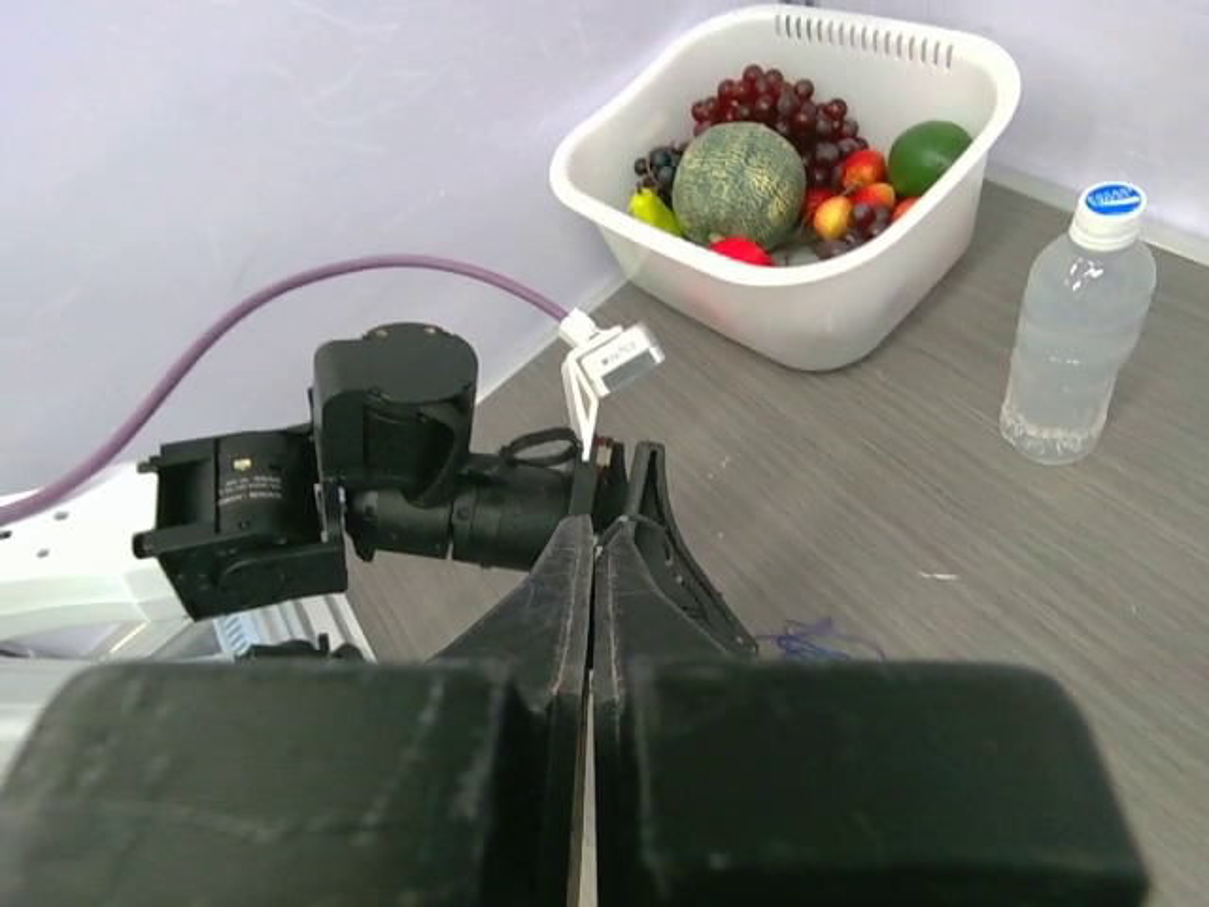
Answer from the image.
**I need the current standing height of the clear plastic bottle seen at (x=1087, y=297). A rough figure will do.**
21 cm.

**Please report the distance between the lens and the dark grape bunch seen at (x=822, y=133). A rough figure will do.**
68 cm.

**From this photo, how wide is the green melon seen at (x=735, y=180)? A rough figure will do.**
12 cm.

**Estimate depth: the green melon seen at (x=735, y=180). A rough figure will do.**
63 cm.

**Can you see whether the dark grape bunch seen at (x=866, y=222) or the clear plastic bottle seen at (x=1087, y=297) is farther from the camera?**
The dark grape bunch.

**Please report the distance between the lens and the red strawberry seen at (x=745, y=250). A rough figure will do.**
62 cm.

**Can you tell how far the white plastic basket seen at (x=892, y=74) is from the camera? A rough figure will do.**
62 cm.

